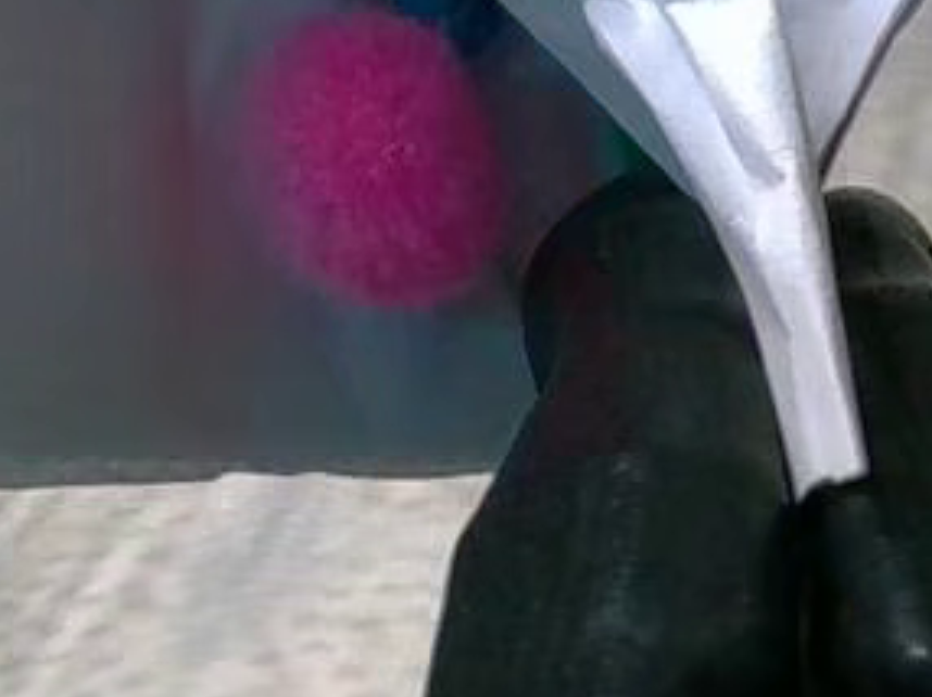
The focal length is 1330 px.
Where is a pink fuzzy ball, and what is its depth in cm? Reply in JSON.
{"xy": [366, 131], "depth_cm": 10.1}
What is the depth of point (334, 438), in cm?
10.9
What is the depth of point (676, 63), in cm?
7.8
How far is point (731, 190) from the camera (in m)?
0.072
